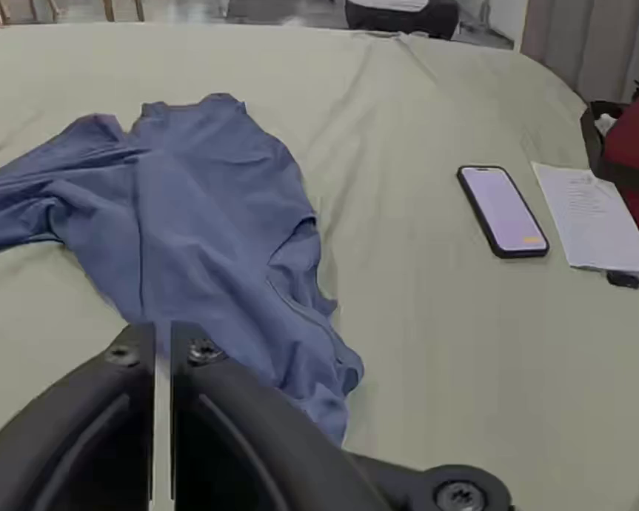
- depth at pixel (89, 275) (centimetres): 34.5
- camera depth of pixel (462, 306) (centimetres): 41.2
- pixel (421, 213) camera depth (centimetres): 50.4
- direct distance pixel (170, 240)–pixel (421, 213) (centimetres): 29.3
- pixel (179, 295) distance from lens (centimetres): 33.7
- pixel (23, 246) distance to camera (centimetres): 35.2
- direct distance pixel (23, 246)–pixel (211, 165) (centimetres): 24.5
